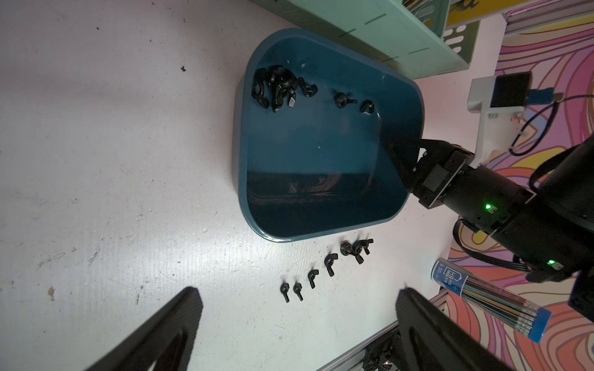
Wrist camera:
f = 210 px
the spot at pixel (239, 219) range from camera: 22.8 centimetres.
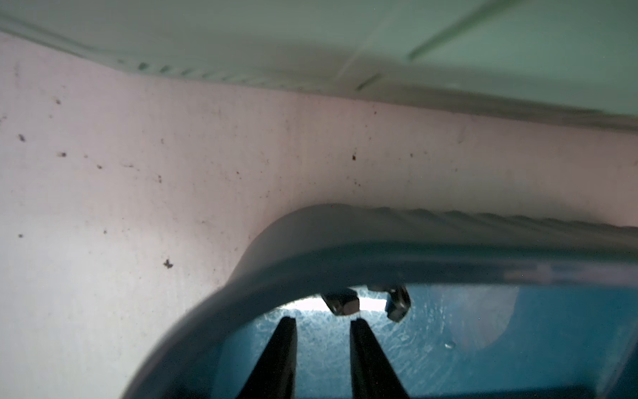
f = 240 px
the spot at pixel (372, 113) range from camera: 9.4 centimetres.
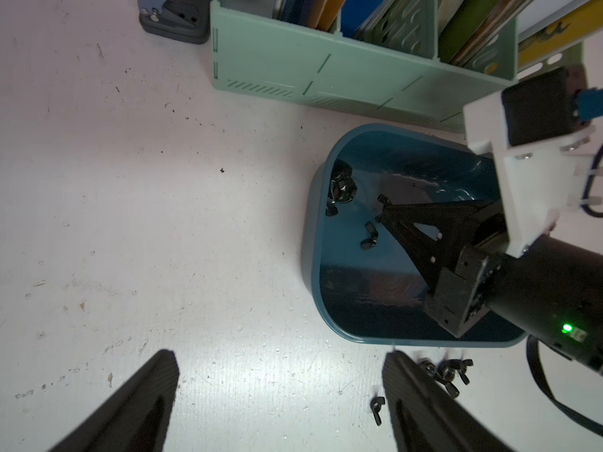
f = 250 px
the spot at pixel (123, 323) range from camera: 20.4 centimetres.
